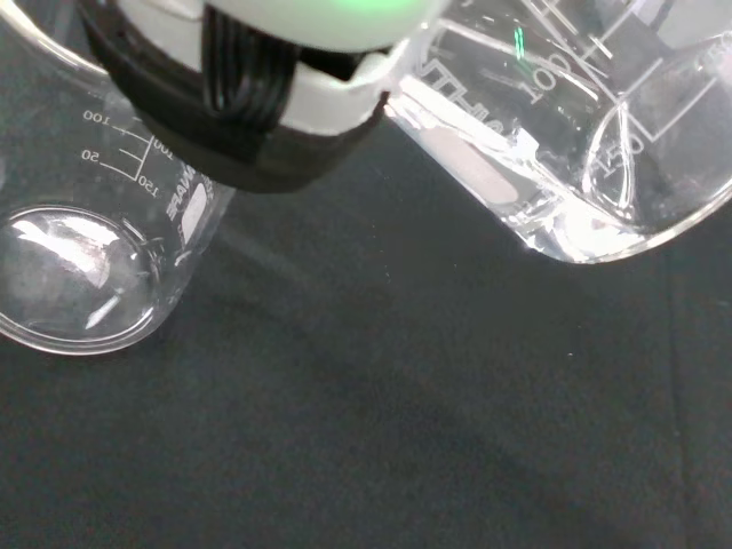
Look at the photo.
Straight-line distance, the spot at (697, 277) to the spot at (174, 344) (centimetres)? 33.3 cm.
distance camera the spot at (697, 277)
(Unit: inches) 16.8 in.
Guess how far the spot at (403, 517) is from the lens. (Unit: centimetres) 22.0 cm.
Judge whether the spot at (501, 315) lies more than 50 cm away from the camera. No.
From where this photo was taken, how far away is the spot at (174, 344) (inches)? 8.6 in.
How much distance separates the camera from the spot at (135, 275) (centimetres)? 22.2 cm.
